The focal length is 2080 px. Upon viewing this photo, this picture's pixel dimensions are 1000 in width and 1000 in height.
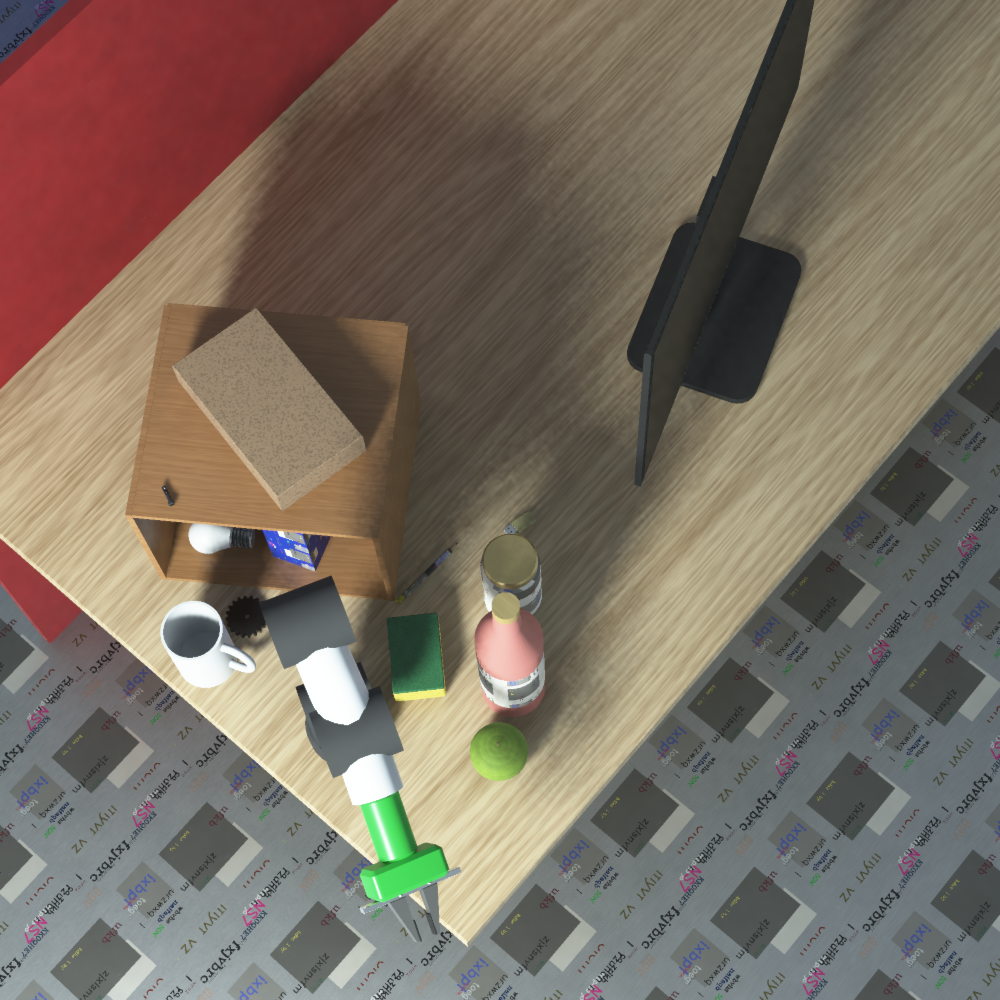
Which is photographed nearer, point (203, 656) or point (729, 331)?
point (203, 656)

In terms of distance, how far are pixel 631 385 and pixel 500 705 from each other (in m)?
0.454

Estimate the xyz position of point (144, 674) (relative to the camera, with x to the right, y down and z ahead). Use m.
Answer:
(-0.552, 0.271, 3.226)

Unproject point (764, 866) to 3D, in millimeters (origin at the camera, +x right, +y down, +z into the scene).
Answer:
(393, 544, 3087)

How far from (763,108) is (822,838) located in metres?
1.237

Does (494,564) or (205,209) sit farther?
(205,209)

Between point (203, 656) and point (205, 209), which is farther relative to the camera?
point (205, 209)

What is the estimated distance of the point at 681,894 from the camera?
3.076 metres

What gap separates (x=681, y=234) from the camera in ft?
8.714

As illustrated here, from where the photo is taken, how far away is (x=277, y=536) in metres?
2.434

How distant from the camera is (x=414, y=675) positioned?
7.961 feet

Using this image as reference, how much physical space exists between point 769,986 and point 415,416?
3.490 feet

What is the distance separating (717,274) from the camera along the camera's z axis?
245.3cm

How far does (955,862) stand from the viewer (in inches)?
121.27

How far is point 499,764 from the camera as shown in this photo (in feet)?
7.763

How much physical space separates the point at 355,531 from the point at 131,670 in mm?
1042

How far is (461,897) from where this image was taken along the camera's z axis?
236.9 centimetres
